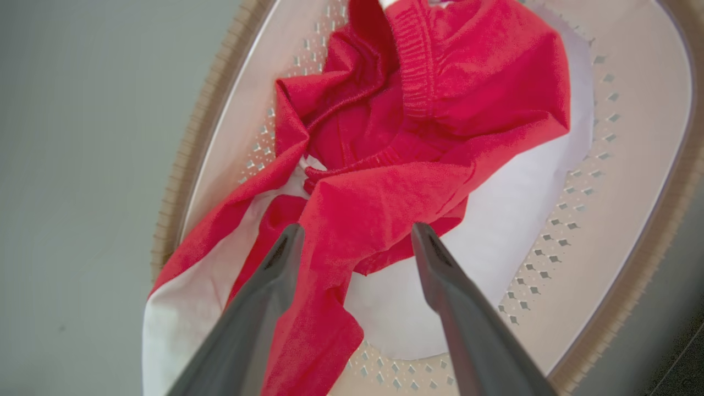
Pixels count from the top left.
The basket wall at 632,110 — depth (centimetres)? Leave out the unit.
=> 15.4
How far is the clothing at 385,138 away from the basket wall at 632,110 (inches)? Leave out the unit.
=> 5.9
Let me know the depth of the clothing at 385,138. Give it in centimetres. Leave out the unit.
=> 18.5
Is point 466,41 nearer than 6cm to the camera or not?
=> No
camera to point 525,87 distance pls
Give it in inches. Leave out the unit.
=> 5.7
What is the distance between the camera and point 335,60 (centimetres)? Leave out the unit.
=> 18.9
